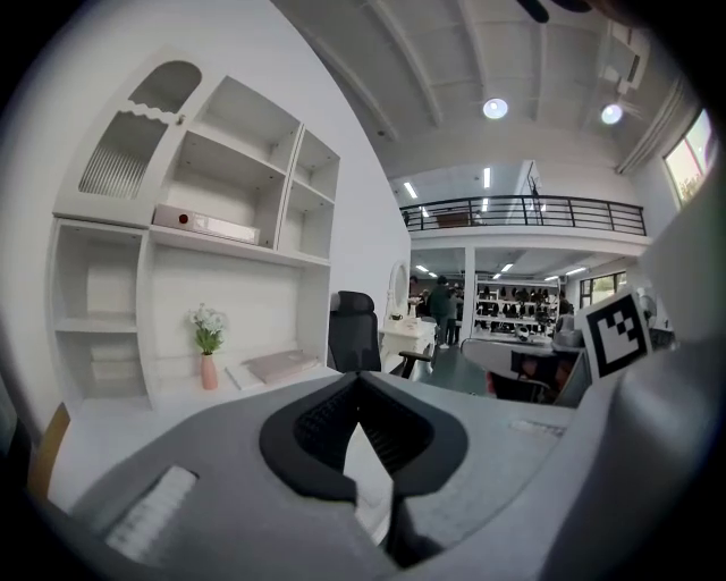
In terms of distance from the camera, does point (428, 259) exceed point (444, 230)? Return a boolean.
true
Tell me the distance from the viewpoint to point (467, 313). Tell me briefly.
About 3.52 m.
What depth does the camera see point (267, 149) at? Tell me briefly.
That's 0.68 m.
